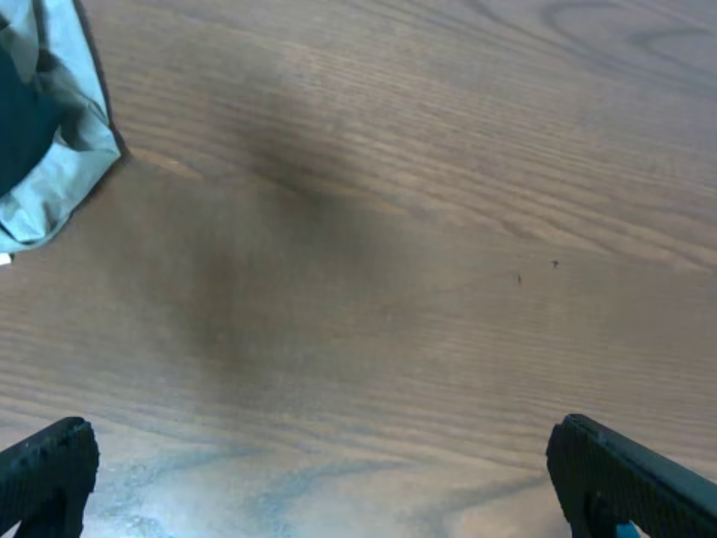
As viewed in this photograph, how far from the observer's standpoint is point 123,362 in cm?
30.0

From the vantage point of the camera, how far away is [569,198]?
17.05 inches

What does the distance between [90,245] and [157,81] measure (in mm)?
140

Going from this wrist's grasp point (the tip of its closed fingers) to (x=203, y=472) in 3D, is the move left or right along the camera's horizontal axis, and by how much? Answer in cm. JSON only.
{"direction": "left", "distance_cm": 8.9}

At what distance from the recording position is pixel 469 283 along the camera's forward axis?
0.38m

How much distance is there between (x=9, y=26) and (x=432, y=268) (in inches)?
12.97

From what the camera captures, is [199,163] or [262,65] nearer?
[199,163]

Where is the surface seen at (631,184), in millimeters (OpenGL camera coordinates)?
(247, 77, -456)

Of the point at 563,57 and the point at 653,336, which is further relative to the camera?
the point at 563,57

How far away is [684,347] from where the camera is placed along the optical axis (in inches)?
16.51

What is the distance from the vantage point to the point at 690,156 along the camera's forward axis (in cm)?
48.6

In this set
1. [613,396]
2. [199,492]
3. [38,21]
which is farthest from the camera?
[613,396]

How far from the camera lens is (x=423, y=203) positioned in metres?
0.39

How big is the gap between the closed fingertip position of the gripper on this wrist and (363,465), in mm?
248

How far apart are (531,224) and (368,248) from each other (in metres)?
0.14

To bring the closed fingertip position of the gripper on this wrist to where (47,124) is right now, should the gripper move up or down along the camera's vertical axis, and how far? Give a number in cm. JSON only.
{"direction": "up", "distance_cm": 11.5}

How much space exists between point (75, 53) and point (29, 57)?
0.04 m

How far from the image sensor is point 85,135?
0.998 ft

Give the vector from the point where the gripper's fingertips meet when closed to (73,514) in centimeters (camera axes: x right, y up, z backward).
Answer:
(-4.4, -1.1, 1.1)

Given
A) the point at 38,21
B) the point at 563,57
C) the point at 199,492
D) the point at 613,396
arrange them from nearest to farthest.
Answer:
the point at 199,492
the point at 38,21
the point at 613,396
the point at 563,57

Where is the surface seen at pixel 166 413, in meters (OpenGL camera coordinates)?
(-0.122, -0.091, -0.299)

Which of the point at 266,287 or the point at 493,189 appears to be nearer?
the point at 266,287

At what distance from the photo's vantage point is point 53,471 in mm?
77

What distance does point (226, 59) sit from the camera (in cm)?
38.4

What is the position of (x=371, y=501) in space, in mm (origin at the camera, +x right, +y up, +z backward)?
(8, -152, -317)

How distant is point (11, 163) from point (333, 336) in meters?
0.22

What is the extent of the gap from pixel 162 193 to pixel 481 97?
28.7 centimetres
